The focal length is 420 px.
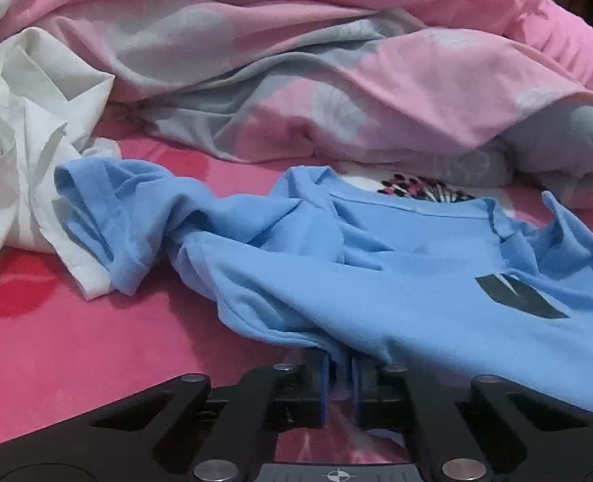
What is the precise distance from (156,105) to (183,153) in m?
0.05

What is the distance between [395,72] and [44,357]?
33.2 centimetres

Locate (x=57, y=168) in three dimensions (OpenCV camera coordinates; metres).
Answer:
(-0.125, -0.038, 0.191)

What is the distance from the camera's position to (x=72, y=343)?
0.547 ft

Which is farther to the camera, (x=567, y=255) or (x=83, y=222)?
(x=567, y=255)

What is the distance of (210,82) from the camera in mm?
333

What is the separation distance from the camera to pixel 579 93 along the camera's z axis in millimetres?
318

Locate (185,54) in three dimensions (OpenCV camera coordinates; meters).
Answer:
(-0.093, -0.151, 0.310)

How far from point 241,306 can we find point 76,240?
11.2cm

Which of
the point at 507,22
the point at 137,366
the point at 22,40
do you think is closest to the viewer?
the point at 137,366

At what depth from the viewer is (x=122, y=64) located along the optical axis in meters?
0.30

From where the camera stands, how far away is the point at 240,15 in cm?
30.5

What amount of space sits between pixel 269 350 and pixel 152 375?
0.188 ft

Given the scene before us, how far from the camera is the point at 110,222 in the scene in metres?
0.20

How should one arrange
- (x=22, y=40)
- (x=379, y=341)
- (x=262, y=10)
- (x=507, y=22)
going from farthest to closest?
(x=507, y=22)
(x=262, y=10)
(x=22, y=40)
(x=379, y=341)

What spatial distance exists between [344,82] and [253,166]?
104 mm

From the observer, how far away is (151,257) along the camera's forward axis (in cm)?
18.9

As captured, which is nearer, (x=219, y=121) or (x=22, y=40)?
(x=22, y=40)

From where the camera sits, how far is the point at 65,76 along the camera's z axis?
25.8 cm

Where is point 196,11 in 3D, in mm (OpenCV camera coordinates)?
(-85, -184, 295)

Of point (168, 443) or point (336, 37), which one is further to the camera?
point (336, 37)

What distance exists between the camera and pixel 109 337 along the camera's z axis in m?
0.18

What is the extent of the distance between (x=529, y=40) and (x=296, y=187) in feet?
1.16
